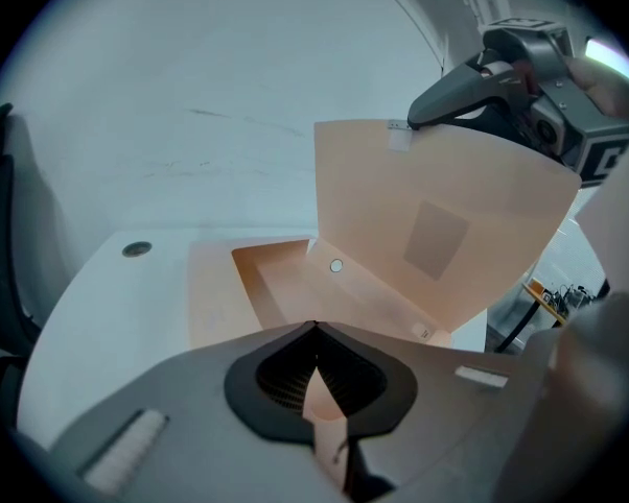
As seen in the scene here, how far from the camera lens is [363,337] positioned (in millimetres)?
84

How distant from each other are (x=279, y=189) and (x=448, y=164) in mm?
469

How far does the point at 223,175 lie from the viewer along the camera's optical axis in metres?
0.376

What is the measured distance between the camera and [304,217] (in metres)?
0.592

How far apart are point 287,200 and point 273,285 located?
1.120 feet

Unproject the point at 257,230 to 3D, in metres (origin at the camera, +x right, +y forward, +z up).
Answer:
(-0.184, 0.491, 0.069)

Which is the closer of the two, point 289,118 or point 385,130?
point 385,130

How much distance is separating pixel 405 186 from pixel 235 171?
430mm

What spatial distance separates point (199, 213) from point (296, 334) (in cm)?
45.9

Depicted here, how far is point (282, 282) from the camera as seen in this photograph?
11.37 inches

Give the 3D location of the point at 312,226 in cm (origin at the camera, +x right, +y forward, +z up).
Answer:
(-0.7, 63.4, 10.0)

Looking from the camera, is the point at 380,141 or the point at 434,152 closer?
the point at 434,152

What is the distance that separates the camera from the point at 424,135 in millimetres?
102

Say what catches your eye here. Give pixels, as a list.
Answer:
- folder (293, 285)

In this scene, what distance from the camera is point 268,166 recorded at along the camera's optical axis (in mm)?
431

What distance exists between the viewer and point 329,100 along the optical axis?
16.10 inches

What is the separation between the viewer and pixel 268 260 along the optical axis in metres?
0.310
